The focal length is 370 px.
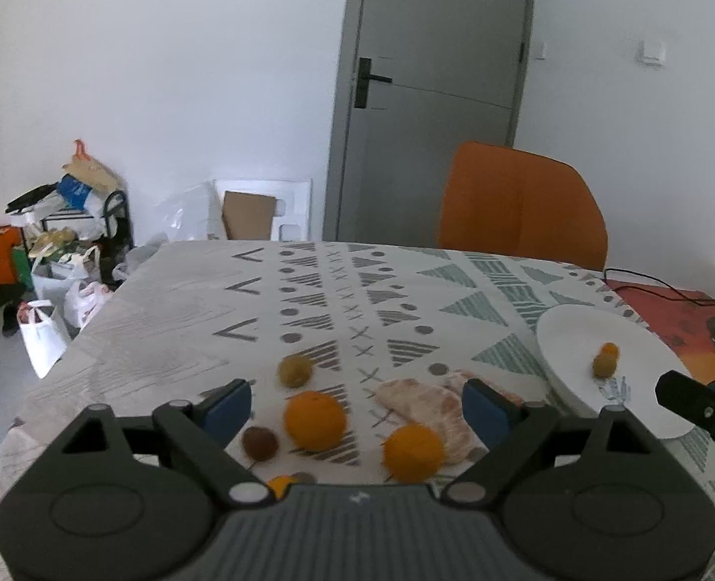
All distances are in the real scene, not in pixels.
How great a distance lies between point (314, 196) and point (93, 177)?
1.10 metres

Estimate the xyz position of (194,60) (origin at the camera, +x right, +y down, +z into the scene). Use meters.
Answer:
(-0.728, -1.035, 1.310)

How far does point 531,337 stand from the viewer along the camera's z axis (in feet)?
1.25

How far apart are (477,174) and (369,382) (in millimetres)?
614

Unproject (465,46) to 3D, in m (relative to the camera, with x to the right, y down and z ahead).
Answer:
(0.502, -1.140, 1.405)

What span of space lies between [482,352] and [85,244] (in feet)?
5.70

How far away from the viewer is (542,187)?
2.663 feet

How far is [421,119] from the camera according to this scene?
1567 mm

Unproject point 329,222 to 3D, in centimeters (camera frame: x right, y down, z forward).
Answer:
(-13.7, -32.8, 177.1)

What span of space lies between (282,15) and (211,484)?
1.75 m

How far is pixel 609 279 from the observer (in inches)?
23.63

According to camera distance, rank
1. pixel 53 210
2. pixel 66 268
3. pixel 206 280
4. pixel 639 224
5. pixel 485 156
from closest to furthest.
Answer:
pixel 206 280 → pixel 485 156 → pixel 639 224 → pixel 66 268 → pixel 53 210

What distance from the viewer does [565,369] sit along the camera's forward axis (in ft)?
1.04

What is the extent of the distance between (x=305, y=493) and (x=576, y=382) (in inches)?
13.28

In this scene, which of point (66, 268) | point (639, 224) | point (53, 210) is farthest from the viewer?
point (53, 210)

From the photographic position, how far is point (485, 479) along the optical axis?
0.206ft

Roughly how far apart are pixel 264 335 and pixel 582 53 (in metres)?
1.56

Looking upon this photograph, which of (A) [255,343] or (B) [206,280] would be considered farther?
(B) [206,280]

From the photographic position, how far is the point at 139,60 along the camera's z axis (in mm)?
1250

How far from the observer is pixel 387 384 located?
28.5 centimetres

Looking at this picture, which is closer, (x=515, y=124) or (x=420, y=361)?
(x=420, y=361)

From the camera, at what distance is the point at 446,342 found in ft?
1.16

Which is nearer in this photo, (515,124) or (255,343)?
(255,343)
